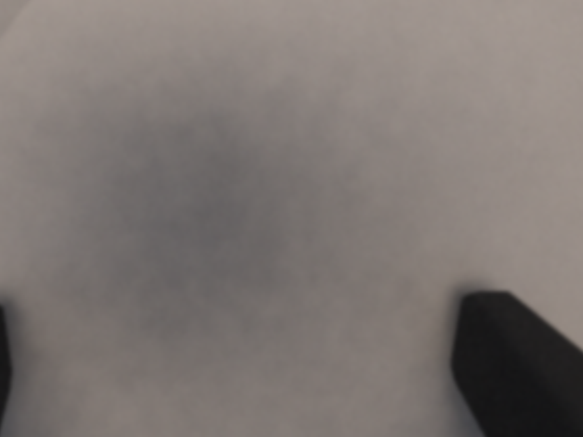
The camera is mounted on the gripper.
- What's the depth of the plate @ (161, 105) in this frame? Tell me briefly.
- It's roughly 9.5 cm from the lens.
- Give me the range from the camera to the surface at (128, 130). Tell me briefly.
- Somewhere near 9.6 cm.
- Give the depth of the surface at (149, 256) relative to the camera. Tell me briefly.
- 10.3 cm.
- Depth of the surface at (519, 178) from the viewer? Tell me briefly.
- I'd estimate 10.9 cm.
